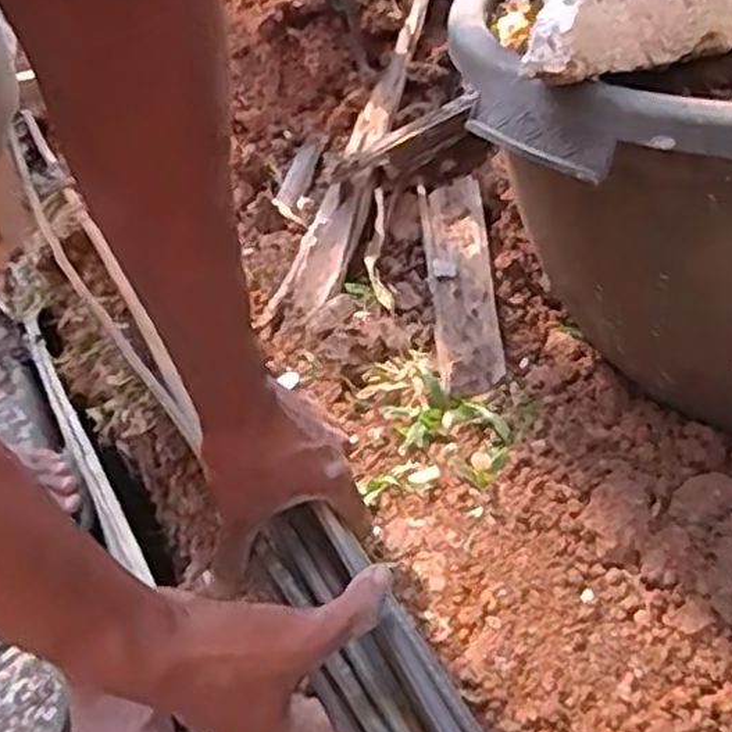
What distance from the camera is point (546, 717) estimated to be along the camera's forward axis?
19.28 inches

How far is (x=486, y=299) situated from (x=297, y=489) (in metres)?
0.26

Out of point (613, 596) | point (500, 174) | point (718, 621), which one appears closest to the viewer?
point (718, 621)

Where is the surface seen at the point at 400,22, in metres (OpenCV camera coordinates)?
(0.042, -0.389, 0.920)

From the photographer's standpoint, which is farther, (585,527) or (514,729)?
(585,527)

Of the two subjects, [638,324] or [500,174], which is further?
[500,174]

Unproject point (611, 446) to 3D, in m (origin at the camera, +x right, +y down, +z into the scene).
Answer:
(0.169, 0.053, 0.565)

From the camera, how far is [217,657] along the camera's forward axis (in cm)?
40.8

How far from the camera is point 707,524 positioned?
0.50m

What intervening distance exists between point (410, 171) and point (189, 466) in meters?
0.34

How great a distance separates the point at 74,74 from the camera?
1.210 ft

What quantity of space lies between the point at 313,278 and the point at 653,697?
1.612 feet

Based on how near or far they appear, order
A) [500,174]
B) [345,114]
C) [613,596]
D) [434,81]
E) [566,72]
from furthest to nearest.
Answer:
1. [345,114]
2. [434,81]
3. [500,174]
4. [613,596]
5. [566,72]

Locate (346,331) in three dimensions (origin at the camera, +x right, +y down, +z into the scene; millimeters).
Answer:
(-13, -35, 781)

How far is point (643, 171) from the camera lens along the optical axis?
0.42 metres

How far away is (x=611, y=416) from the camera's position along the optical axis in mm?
577

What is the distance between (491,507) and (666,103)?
0.32 m

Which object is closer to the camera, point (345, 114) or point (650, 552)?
point (650, 552)

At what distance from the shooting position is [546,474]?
58.6cm

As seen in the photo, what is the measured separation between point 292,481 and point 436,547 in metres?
0.12

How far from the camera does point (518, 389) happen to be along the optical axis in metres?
0.66

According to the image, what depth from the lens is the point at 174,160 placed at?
39.6 cm

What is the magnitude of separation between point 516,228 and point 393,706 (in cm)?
40.9
